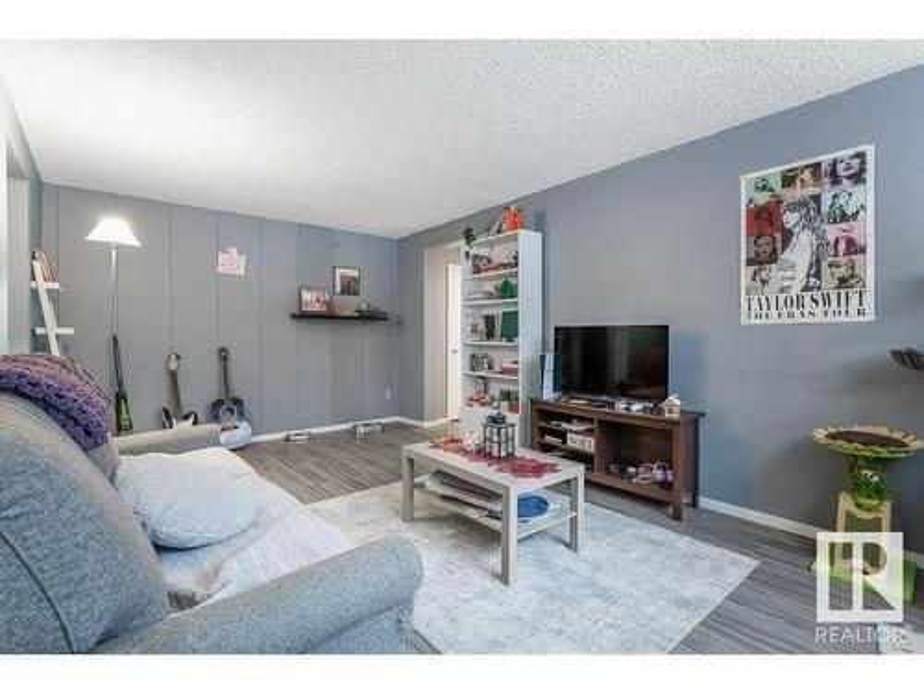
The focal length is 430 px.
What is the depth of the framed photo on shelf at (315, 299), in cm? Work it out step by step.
Endpoints: (298, 299), (330, 299)
Actual size ≈ 35.9 cm
Size in the image = 330 - 298 = 32 px
Depth = focal length * actual size / size in the image = 430 * 35.9 / 32 = 482.4 cm
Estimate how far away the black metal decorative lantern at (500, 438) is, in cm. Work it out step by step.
Endpoints: (499, 412), (499, 459)
Actual size ≈ 25.0 cm
Size in the image = 459 - 412 = 47 px
Depth = focal length * actual size / size in the image = 430 * 25.0 / 47 = 228.7 cm
